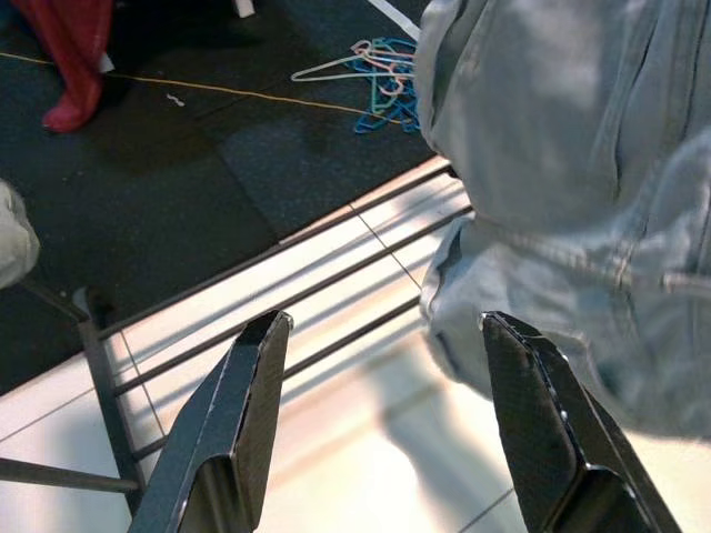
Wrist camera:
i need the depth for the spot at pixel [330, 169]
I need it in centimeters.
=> 108.7 centimeters
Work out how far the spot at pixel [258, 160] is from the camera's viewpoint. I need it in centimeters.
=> 111.1 centimeters
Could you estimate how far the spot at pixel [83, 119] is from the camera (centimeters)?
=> 119.9 centimeters
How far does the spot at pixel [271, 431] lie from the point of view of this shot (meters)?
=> 0.093 meters
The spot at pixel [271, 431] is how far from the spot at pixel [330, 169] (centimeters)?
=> 102.9 centimeters
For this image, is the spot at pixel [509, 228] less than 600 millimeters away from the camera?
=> yes
